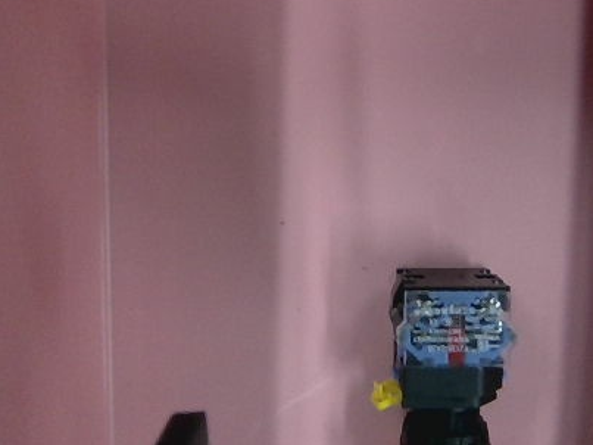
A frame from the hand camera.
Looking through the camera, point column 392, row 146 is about 216 millimeters away.
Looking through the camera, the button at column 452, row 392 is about 192 millimeters away.
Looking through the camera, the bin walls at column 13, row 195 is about 178 millimeters away.
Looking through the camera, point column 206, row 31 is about 213 millimeters away.
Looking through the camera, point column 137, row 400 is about 233 millimeters away.
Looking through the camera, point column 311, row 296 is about 225 millimeters away.
